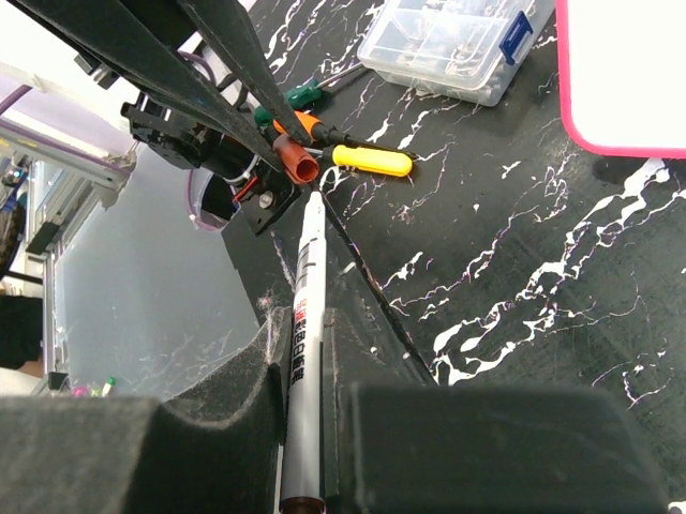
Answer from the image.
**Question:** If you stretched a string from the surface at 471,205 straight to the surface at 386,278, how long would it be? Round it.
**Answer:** Best guess: 9 cm.

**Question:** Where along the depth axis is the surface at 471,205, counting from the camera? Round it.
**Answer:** I'd say 34 cm.

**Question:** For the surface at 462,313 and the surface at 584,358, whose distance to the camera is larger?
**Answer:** I think the surface at 462,313.

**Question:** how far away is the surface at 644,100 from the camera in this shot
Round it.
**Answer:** Approximately 24 cm.

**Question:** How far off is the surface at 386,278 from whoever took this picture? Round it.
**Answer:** The camera is 37 cm from the surface at 386,278.

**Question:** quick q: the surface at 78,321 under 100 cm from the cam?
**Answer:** yes

